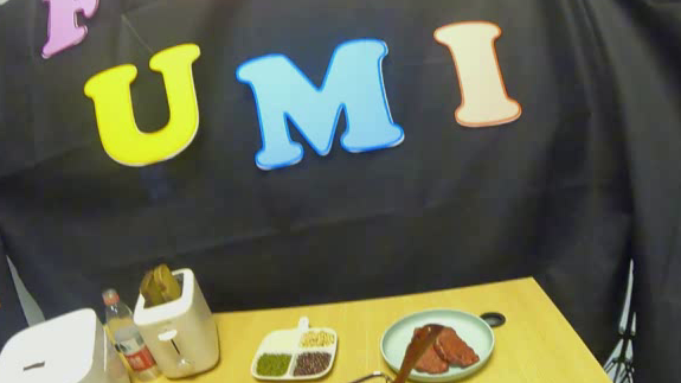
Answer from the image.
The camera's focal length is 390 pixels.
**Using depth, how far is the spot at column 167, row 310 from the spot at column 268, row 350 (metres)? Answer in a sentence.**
The direct distance between the spot at column 167, row 310 and the spot at column 268, row 350 works out to 0.216 m.

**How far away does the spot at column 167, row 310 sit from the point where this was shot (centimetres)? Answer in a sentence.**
The range from the camera to the spot at column 167, row 310 is 61.7 cm.

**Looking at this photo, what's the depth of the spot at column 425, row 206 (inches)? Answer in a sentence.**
The depth of the spot at column 425, row 206 is 34.4 in.

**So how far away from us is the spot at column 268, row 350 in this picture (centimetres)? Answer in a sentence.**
In this image, the depth of the spot at column 268, row 350 is roughly 67.2 cm.

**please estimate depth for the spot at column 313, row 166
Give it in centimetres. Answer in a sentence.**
Along the camera's viewing axis, the spot at column 313, row 166 is 87.1 cm out.

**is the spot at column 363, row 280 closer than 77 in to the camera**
yes

